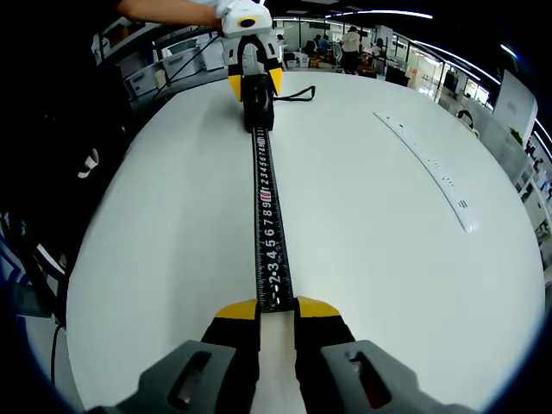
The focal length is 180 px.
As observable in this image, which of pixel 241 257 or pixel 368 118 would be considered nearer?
pixel 241 257

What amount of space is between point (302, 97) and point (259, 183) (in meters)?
0.29

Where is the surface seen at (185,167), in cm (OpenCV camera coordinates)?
(-12.8, -6.2, 22.0)

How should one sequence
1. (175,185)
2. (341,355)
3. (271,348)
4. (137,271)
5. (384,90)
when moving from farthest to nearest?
(384,90) > (175,185) > (137,271) > (271,348) > (341,355)

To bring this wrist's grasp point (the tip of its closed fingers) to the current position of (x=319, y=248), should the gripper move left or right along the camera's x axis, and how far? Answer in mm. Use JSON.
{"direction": "right", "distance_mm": 30}

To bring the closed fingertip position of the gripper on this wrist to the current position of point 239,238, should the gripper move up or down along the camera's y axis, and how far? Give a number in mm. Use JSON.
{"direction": "up", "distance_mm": 39}

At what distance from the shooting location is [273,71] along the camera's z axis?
0.748ft

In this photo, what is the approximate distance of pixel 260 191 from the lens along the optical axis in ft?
0.57

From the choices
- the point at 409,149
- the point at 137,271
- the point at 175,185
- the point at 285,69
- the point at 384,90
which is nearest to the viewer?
the point at 137,271

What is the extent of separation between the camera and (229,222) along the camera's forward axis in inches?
6.55

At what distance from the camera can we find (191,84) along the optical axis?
0.87 metres

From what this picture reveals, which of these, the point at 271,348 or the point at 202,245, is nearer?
the point at 271,348

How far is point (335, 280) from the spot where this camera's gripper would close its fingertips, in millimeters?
41

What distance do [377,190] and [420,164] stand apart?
122 mm

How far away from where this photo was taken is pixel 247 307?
9.2 cm

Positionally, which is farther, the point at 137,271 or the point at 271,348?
the point at 137,271

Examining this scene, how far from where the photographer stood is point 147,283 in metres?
0.13

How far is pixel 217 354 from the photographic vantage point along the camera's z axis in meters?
0.05

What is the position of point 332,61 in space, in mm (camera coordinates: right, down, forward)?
(1447, -4130, 3533)

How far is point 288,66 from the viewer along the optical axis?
11.385 ft

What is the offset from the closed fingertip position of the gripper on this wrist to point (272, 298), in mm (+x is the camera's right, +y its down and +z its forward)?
(-8, -3, -10)

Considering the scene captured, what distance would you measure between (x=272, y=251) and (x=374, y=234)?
3.77 inches

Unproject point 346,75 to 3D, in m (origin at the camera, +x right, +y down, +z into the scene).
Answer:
(0.272, -0.561, 0.549)

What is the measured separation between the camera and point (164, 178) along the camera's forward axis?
0.698 ft

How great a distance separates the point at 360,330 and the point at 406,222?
0.12m

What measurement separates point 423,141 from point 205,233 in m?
0.40

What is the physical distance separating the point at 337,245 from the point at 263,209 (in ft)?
0.24
